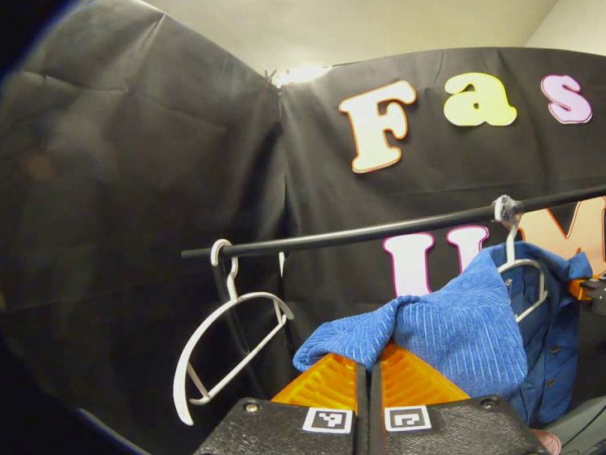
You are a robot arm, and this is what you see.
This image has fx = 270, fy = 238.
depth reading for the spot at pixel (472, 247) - 618 mm
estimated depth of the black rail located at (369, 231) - 266 mm
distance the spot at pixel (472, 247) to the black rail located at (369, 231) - 532 mm
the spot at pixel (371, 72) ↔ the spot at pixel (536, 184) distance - 719 mm
